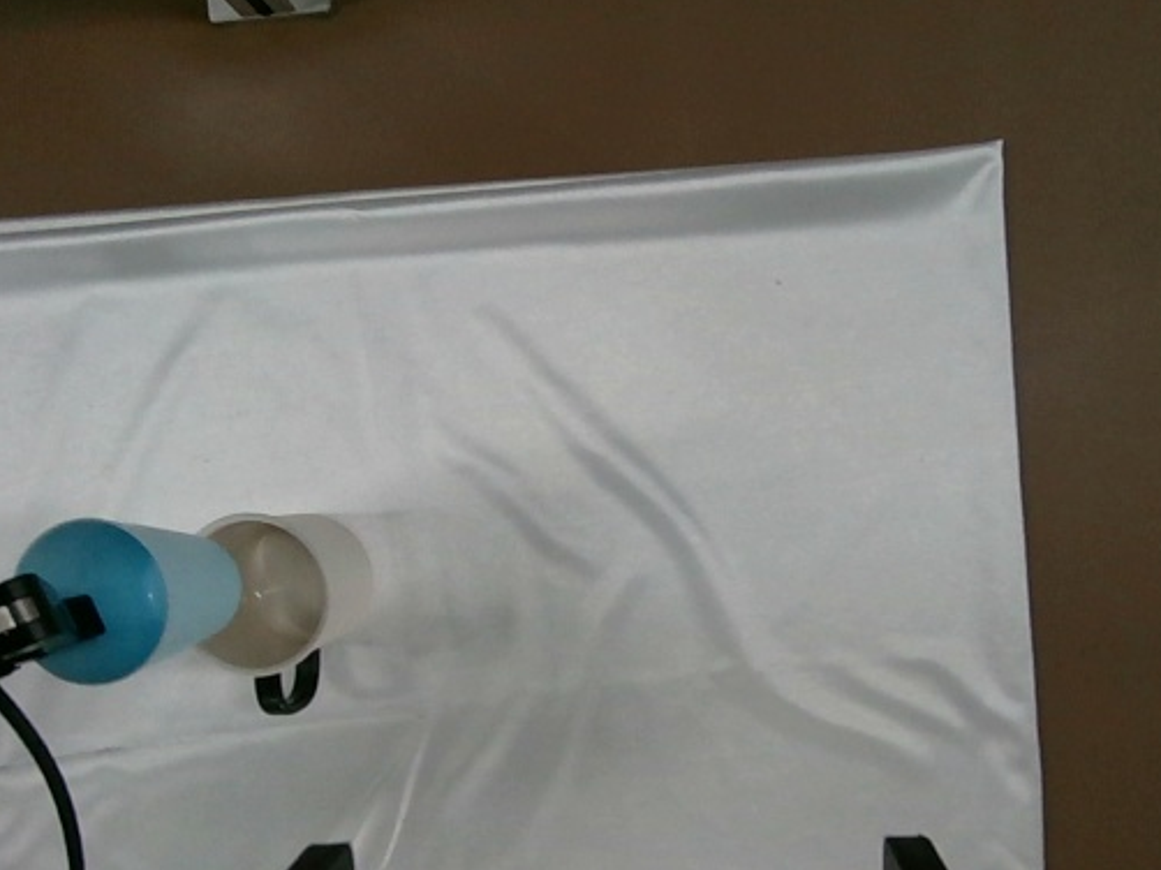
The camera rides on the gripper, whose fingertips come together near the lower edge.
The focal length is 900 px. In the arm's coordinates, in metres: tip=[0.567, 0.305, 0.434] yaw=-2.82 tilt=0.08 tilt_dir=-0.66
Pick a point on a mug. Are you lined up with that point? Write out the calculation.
Mug: pixel (304, 591)
Going straight down, the gripper lands at: (691, 586)
Offset right in the image ≈ -0.220 m
Offset up in the image ≈ 0.008 m
Image right, in the arm's axes = (cos(yaw), sin(yaw)) = (cos(-2.82), sin(-2.82)) = (-0.949, -0.316)
Image up, in the arm's axes = (-sin(yaw), cos(yaw)) = (0.316, -0.949)
Move = offset right × image right + offset up × image up = -0.220 × (-0.949, -0.316) + 0.008 × (0.316, -0.949) = (0.211, 0.062) m
Target = tip + move = (0.567, 0.305) + (0.211, 0.062) = (0.778, 0.367) m
Distance to move = √(0.211² + 0.062²) = 0.220 m
Lined up (within 0.02 m)? 0.220 ≥ 0.02, so no
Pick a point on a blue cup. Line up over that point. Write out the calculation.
Blue cup: pixel (116, 600)
Going straight down, the gripper lands at: (691, 586)
Offset right in the image ≈ -0.230 m
Offset up in the image ≈ 0.023 m
Image right, in the arm's axes = (cos(yaw), sin(yaw)) = (cos(-2.82), sin(-2.82)) = (-0.949, -0.316)
Image up, in the arm's axes = (-sin(yaw), cos(yaw)) = (0.316, -0.949)
Move = offset right × image right + offset up × image up = -0.230 × (-0.949, -0.316) + 0.023 × (0.316, -0.949) = (0.226, 0.051) m
Target = tip + move = (0.567, 0.305) + (0.226, 0.051) = (0.793, 0.356) m
Distance to move = √(0.226² + 0.051²) = 0.232 m
Lined up before moving (within 0.02 m)? 0.232 ≥ 0.02, so no
